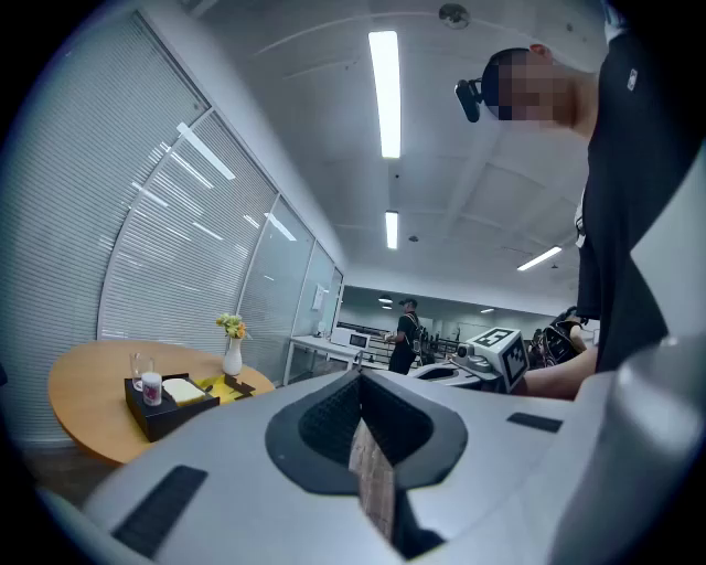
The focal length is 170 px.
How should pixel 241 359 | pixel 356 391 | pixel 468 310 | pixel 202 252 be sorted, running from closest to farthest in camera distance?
pixel 356 391 → pixel 241 359 → pixel 202 252 → pixel 468 310

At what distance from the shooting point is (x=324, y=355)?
3.90 metres

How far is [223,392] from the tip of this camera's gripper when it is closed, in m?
0.80

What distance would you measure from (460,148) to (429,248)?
257.3 centimetres

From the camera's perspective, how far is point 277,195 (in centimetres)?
169.2

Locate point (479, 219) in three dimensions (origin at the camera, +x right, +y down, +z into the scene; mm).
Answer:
(2689, -1456, 2969)

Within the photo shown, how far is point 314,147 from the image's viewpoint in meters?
2.13

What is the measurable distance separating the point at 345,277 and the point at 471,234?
3.38 metres

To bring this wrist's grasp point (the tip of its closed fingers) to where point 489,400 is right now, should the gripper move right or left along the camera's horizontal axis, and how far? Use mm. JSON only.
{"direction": "right", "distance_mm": 53}

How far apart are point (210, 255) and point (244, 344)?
37.60 inches

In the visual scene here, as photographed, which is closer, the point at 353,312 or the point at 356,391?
the point at 356,391

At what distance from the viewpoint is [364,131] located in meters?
1.85

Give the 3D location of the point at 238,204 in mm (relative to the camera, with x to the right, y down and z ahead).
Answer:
(-1063, -746, 1250)

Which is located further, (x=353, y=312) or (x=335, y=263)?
(x=353, y=312)

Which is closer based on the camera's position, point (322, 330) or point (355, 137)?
point (355, 137)

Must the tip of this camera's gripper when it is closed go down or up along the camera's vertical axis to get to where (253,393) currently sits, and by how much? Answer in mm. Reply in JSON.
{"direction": "down", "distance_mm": 389}

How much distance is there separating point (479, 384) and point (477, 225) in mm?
4231

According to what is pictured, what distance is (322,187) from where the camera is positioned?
2674 millimetres

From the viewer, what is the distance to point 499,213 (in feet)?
8.74

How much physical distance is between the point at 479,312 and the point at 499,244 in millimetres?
2259

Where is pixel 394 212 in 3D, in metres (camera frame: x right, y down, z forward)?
(0.602, -1.132, 2.391)

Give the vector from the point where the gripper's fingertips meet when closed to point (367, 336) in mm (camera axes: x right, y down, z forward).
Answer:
(179, 678, 2256)

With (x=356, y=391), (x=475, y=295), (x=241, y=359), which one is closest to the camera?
(x=356, y=391)

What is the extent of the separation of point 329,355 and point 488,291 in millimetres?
4351

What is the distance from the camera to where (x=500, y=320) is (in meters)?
4.32

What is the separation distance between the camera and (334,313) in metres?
4.20

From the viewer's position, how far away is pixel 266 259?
1723 millimetres
